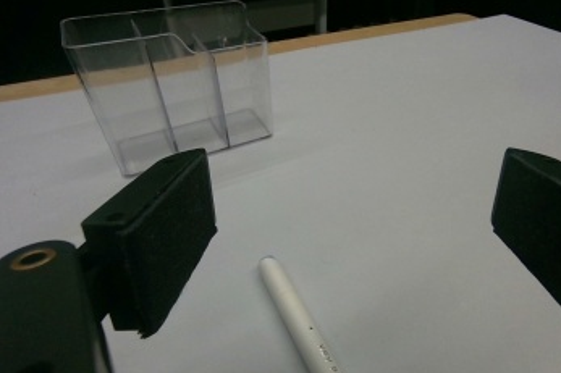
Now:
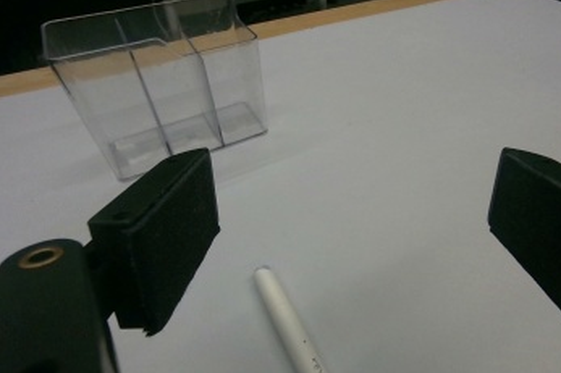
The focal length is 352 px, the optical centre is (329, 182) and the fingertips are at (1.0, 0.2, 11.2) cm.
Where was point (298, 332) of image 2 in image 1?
[304, 319]
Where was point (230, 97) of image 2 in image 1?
[237, 104]
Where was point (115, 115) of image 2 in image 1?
[126, 113]
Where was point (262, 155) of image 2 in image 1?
[267, 157]
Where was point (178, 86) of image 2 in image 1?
[191, 93]
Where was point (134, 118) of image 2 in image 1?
[145, 117]
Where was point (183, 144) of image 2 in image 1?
[189, 144]
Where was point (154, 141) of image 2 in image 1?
[162, 141]
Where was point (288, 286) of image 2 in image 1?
[293, 276]
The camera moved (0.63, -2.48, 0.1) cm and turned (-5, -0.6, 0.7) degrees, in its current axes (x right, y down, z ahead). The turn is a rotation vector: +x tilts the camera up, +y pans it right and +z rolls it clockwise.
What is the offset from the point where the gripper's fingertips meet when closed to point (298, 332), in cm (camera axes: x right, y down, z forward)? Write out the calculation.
Match in image 1: (304, 319)
Lens distortion: small
With the camera's turn undone = (304, 319) rotated by (5, 0.6, -0.7) degrees = (310, 285)
Shift in y = 285 − 332 = -47 px
Pixels from centre = 285 − 182 = 103 px
Depth = (focal length × move down − pixels from centre × move ahead) / shift = (352 × (-2.48) − 103 × 0.1) / (-47) = (-872.96 − 10.3) / (-47) = -883.26 / (-47) = 18.8 cm
Right of the camera = (x − centre x) × depth / focal length = (298 − 329) × 18.8 / 352 = -1.7 cm
Down from the camera = (y − centre y) × depth / focal length = (332 − 182) × 18.8 / 352 = 8.0 cm
From the fingertips = (right, down, depth) − fingertips = (-1.7, 8.0, 18.8) − (1.0, 0.2, 11.2) = (-2.7, 7.8, 7.6) cm
Would closing now pinch that exact spot? no
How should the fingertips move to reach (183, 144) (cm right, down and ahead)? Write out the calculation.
Match in image 1: (189, 144)
Lens distortion: small
With the camera's turn undone = (189, 144) rotated by (5, 0.6, -0.7) degrees = (191, 114)
Shift in y = 114 − 144 = -30 px
Pixels from centre = 114 − 182 = -68 px
Depth = (focal length × move down − pixels from centre × move ahead) / shift = (352 × (-2.48) − (-68) × 0.1) / (-30) = (-872.96 − (-6.8)) / (-30) = -866.16 / (-30) = 28.9 cm
Right of the camera = (x − centre x) × depth / focal length = (183 − 329) × 28.9 / 352 = -12.0 cm
Down from the camera = (y − centre y) × depth / focal length = (144 − 182) × 28.9 / 352 = -3.1 cm
From the fingertips = (right, down, depth) − fingertips = (-12.0, -3.1, 28.9) − (1.0, 0.2, 11.2) = (-13.0, -3.3, 17.7) cm
Would closing now pinch that exact spot? no
